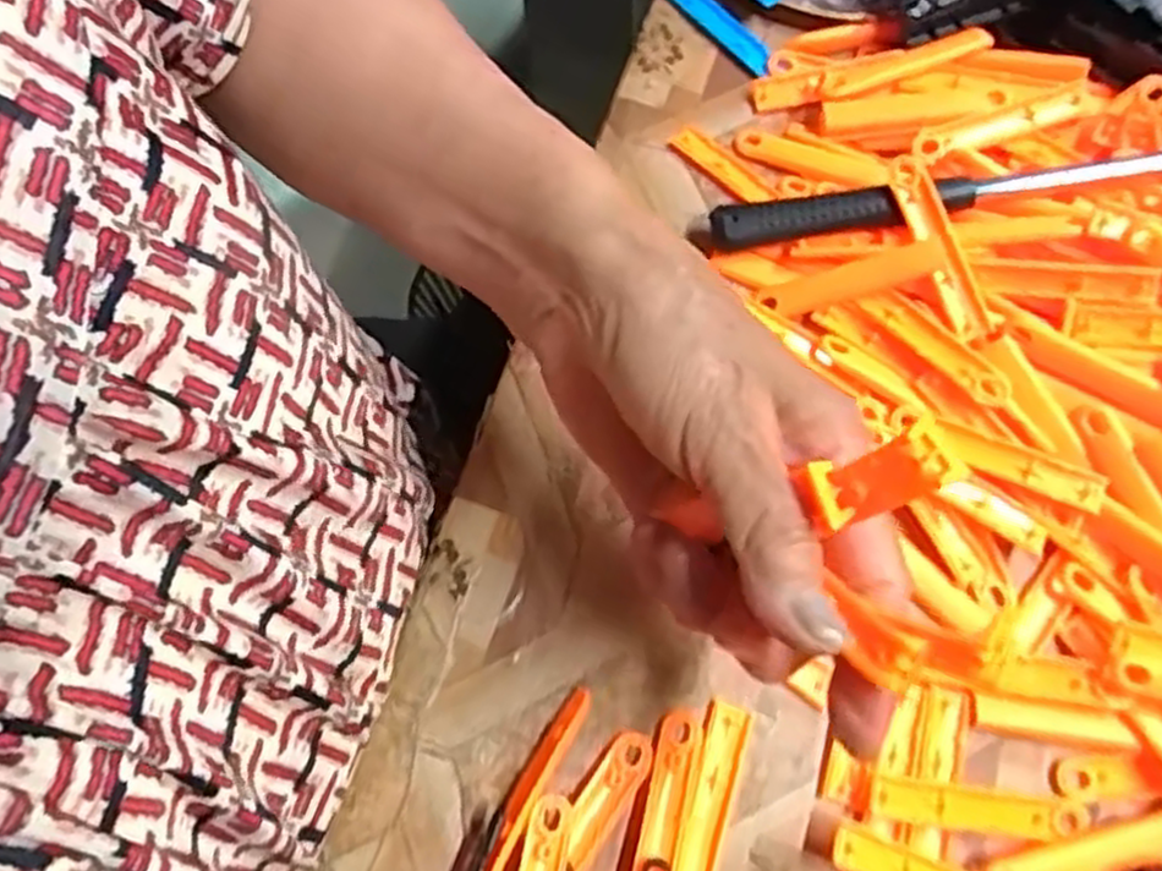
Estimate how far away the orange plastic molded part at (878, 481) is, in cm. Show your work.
Edges: (801, 508), (943, 447)
Actual size ≈ 3.7 cm
Size in the image = sqrt((943 - 801)^2 + (508 - 447)^2) = 155 px
Focal length ≈ 900 px
Depth = focal length * actual size / size in the image = 900 * 3.7 / 155 = 21.5 cm
